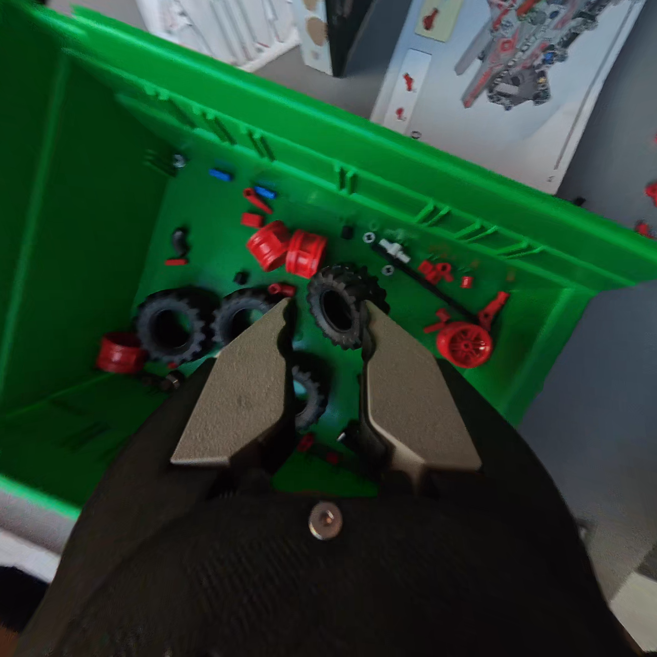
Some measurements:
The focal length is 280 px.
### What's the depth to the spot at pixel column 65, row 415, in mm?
177

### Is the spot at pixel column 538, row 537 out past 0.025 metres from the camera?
yes

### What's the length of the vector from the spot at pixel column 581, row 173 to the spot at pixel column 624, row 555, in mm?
300

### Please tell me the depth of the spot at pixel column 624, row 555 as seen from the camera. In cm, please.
22.4

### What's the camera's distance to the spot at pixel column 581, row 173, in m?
0.188

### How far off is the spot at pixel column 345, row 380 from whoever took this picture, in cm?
21.8

